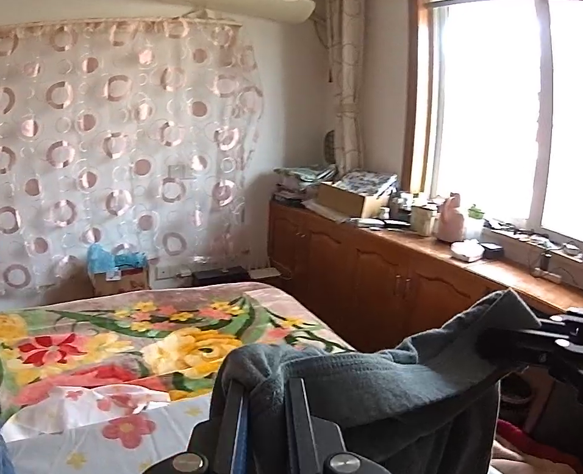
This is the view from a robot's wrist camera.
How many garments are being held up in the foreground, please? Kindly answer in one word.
One

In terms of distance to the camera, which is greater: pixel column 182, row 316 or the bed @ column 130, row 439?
pixel column 182, row 316

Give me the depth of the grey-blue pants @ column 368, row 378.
0.13 m

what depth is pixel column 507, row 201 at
1.71 m

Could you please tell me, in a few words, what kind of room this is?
A bedroom

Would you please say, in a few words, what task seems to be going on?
Handling or folding clothing

